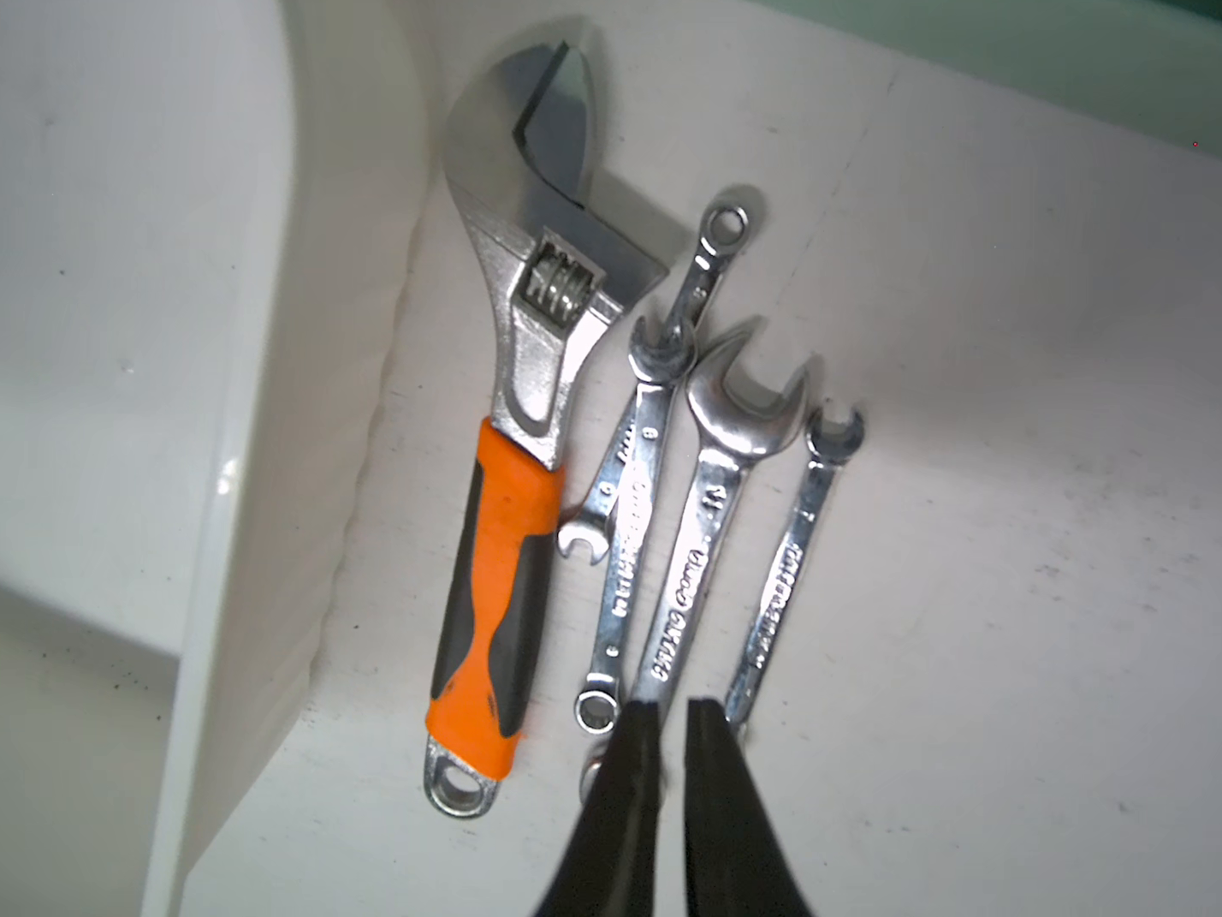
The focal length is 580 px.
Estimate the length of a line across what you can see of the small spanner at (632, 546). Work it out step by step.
Real size ≈ 11.7 cm
Opposite edges: (604, 732), (665, 329)
Size in the image = √((665 − 604)² + (732 − 329)²) = 408 px
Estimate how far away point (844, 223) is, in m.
0.13
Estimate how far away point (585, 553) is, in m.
0.16
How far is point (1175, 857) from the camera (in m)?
0.17
